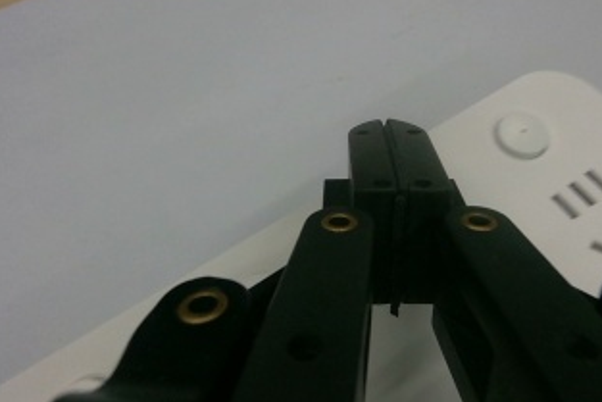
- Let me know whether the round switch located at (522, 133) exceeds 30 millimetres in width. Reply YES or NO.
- NO.
